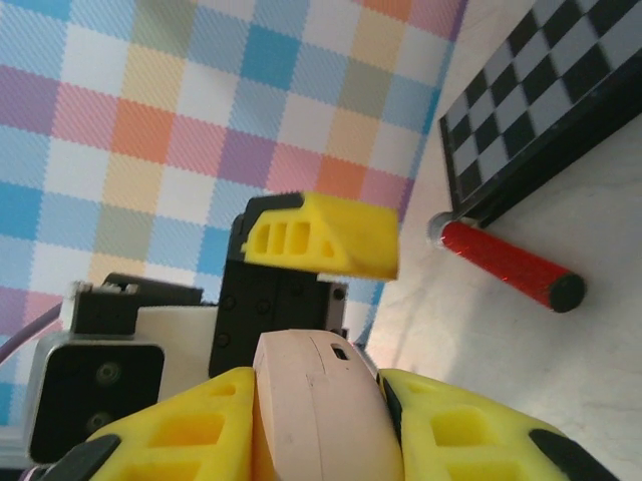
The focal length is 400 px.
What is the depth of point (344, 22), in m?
0.680
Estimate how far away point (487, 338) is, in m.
0.450
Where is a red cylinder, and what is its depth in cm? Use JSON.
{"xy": [545, 281], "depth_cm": 34.6}
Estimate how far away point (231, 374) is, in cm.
8.6
